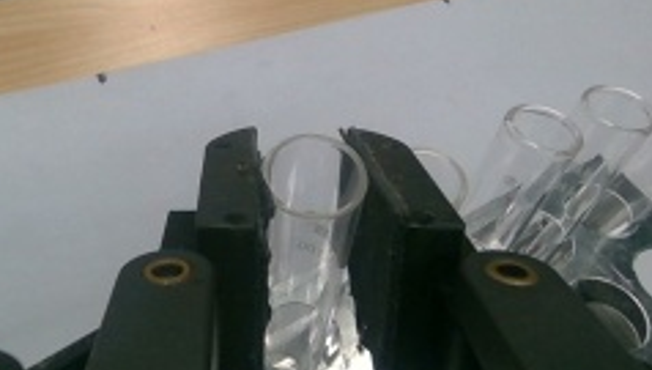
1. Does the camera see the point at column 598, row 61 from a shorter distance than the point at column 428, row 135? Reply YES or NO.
NO
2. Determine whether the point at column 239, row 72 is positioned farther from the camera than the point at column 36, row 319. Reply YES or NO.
YES
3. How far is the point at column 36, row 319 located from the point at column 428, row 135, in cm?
18.5 cm
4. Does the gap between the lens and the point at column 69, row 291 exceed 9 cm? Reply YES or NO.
YES
